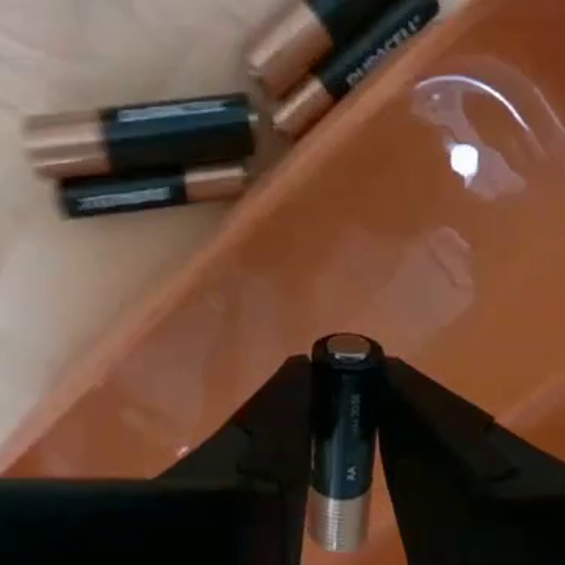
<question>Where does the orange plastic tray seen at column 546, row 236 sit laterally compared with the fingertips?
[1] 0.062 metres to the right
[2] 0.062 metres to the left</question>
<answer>[1]</answer>
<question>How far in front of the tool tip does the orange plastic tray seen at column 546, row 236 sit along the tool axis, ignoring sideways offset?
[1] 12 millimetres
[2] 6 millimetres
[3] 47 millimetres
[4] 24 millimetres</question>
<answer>[3]</answer>
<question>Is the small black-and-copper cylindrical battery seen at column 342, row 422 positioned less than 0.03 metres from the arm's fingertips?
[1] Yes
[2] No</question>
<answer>[1]</answer>
